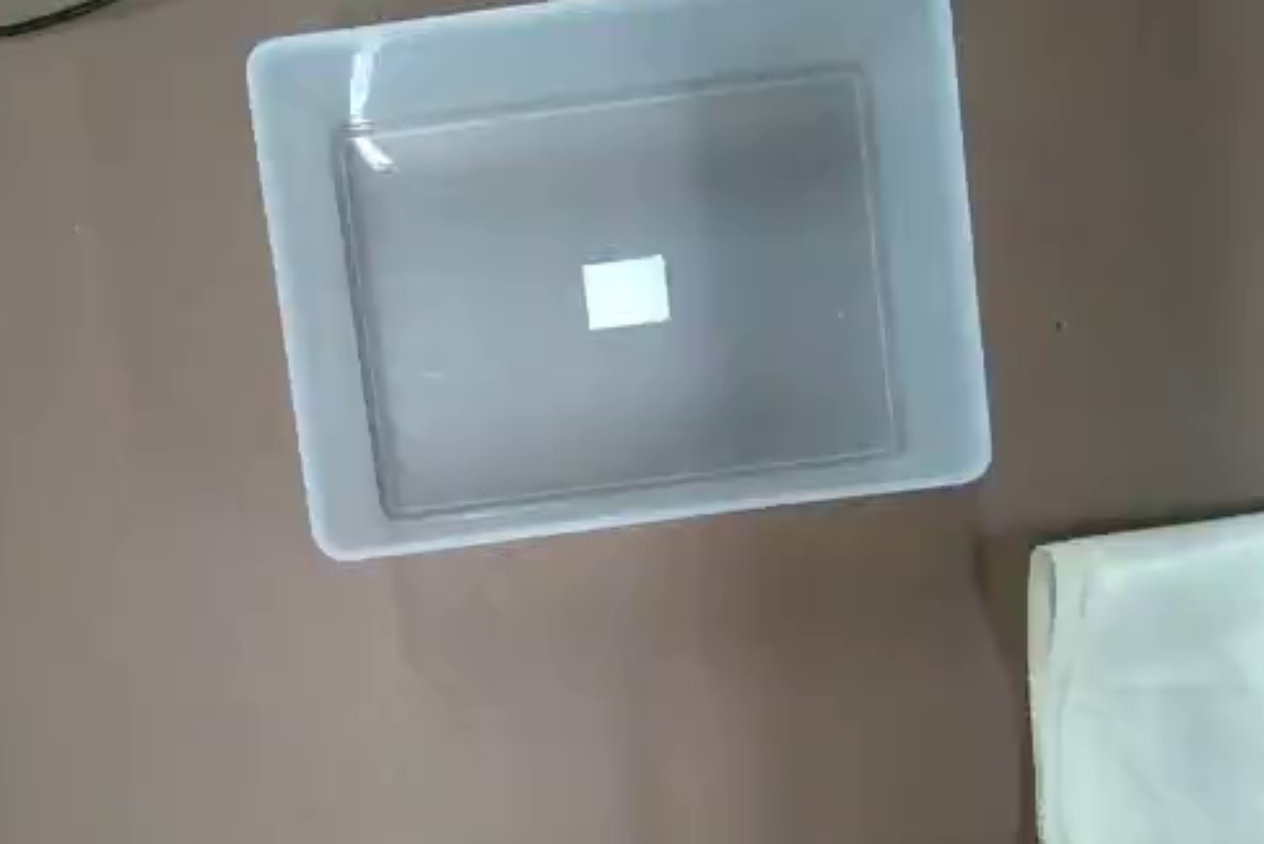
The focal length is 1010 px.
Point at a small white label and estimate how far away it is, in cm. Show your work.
Position in the image: (626, 294)
Opposite edges: (585, 298), (664, 288)
Size in the image = √((664 - 585)² + (298 - 288)²) = 80 px
Actual size ≈ 4.5 cm
Depth = focal length · actual size / size in the image = 1010 · 4.5 / 80 = 56.8 cm
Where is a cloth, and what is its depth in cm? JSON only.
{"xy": [1221, 666], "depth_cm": 56.5}
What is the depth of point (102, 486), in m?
0.577
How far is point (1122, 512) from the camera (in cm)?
57.4
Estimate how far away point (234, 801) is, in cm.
59.1
